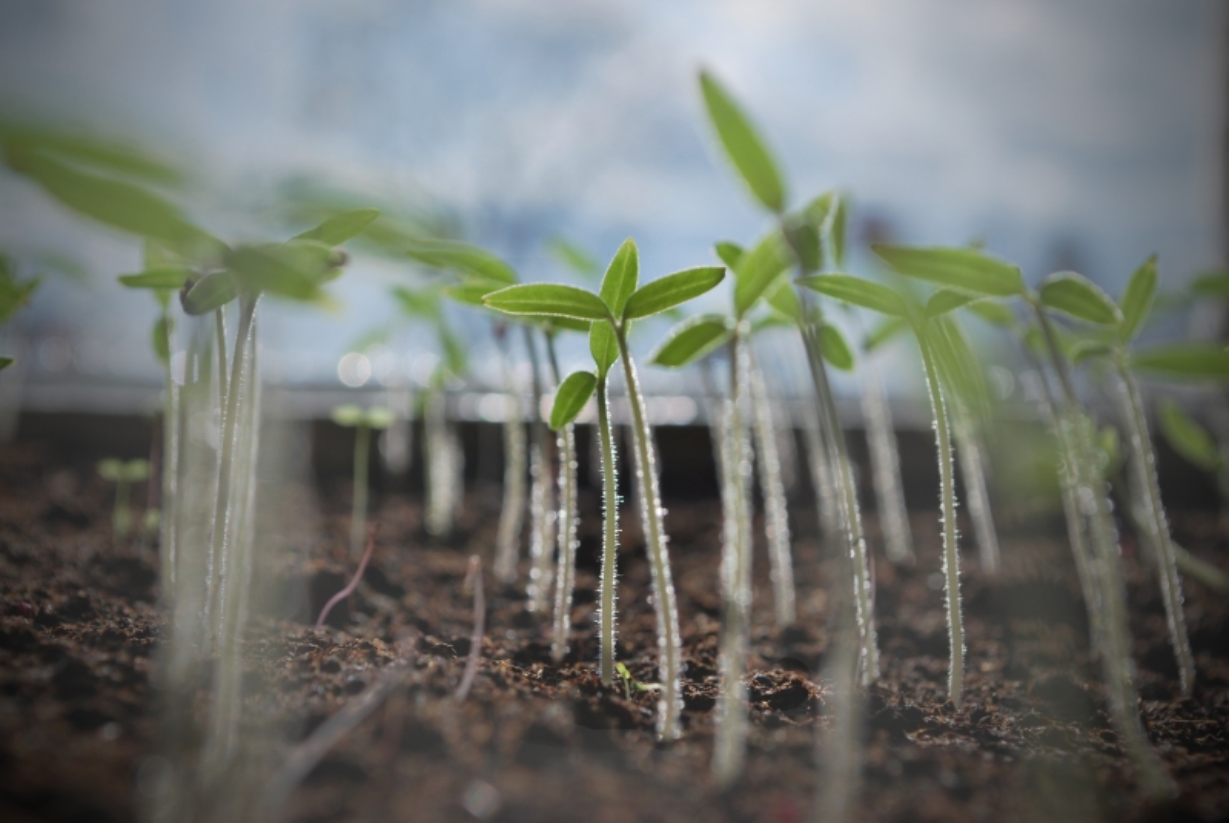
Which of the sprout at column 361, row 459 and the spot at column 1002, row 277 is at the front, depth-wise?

The spot at column 1002, row 277

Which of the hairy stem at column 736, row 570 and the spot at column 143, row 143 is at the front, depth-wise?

The spot at column 143, row 143

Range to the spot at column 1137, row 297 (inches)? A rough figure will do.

5 inches

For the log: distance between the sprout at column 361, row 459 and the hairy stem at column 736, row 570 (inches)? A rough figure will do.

4 inches

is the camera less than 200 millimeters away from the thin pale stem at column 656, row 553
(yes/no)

Yes

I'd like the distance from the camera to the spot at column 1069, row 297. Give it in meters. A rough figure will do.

0.10 meters

